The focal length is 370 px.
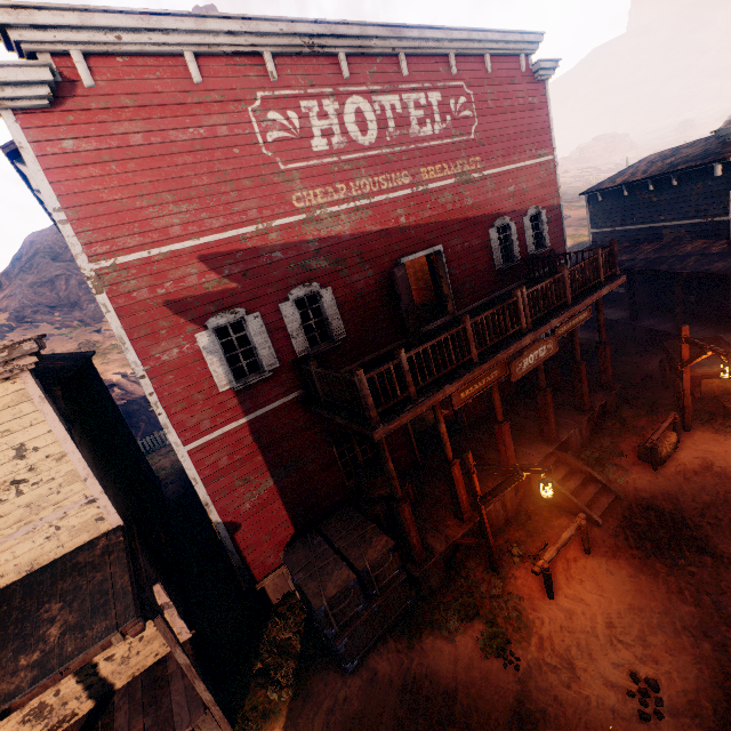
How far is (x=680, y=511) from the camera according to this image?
28.8ft

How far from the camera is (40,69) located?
5918mm

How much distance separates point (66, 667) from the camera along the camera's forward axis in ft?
17.0

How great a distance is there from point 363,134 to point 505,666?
1232cm

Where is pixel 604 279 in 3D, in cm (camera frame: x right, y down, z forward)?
(744, -268, 1137)

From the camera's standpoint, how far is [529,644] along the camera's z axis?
23.2 ft

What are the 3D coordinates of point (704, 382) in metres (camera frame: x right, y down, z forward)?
(9.94, 0.49, 10.73)

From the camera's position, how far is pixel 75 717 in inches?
285

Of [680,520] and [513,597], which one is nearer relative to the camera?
[513,597]

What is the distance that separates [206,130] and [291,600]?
37.1 feet

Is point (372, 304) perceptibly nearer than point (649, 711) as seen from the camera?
No

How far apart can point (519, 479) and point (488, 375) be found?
2324 millimetres

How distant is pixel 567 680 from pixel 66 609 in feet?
27.9

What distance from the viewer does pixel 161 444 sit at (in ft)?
75.7

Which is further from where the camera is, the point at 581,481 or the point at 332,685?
the point at 581,481

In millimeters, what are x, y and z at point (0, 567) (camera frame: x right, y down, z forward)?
(-6396, 3533, 6406)

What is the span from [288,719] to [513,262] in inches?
558

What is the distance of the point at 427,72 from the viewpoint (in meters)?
10.5

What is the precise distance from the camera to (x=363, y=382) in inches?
258

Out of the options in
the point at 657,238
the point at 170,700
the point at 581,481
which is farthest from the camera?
the point at 657,238

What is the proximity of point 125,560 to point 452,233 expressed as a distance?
11670mm

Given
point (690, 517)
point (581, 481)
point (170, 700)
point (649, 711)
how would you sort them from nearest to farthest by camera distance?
point (649, 711)
point (170, 700)
point (690, 517)
point (581, 481)

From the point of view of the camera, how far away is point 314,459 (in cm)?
973
